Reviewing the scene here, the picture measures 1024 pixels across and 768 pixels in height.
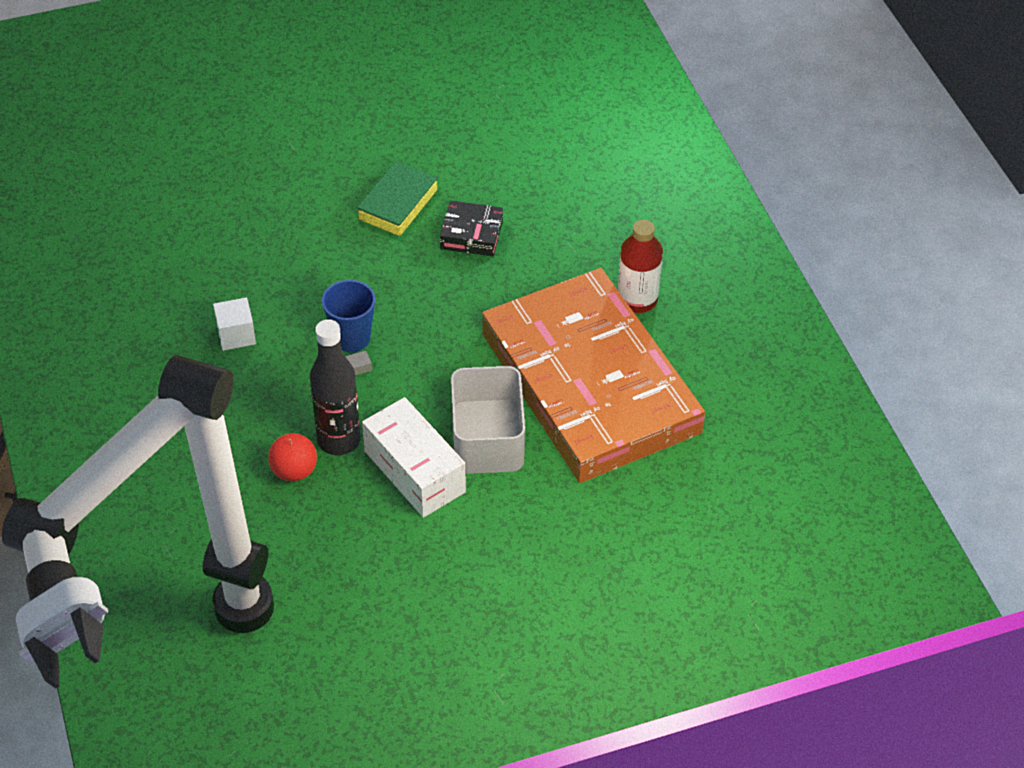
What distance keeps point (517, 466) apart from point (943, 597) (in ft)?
1.926

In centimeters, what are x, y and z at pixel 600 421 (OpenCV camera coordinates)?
(12.0, 5.1, 256.4)

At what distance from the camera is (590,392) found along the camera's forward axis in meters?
2.596

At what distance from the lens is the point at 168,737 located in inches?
91.10

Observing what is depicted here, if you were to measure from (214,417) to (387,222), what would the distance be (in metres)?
0.849

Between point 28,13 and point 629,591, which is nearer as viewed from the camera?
point 629,591

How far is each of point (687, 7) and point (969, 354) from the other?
121.3 centimetres

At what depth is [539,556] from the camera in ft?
8.155

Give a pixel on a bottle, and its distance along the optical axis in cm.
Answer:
(334, 394), 248.4 cm

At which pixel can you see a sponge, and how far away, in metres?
(397, 198), 2.859 metres

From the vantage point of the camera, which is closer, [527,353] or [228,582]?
[228,582]

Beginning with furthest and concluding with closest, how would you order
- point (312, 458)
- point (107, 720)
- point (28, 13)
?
point (28, 13), point (312, 458), point (107, 720)

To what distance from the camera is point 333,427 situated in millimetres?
2538

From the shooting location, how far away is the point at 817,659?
2.391m

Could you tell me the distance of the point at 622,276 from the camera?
271.5 cm

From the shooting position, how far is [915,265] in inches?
160.40

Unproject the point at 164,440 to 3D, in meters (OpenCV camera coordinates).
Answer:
(-0.377, 0.061, 2.056)

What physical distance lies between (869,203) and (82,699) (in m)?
2.404

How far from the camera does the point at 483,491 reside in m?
2.551
